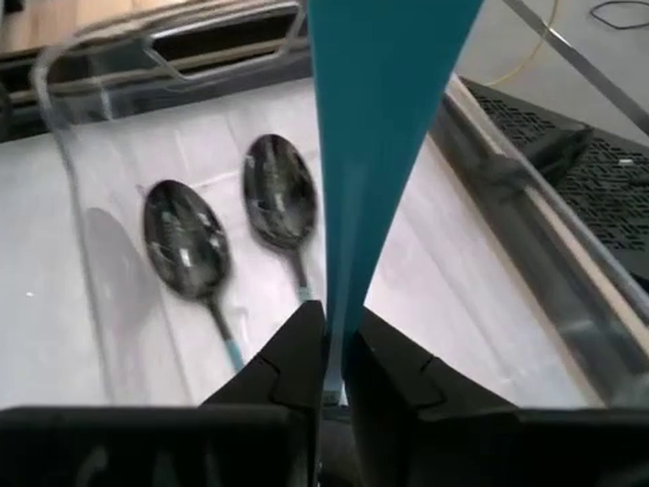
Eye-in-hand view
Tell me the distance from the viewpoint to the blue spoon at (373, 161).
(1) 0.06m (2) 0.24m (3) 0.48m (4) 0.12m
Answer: 1
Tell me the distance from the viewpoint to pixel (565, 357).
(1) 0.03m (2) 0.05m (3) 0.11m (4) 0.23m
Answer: 4
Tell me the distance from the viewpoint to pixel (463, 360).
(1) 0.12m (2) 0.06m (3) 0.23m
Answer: 3
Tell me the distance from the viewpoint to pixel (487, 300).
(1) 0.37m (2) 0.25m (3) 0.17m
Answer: 2
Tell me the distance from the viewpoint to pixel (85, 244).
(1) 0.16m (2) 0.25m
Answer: 2
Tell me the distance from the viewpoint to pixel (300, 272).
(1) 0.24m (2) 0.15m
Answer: 1
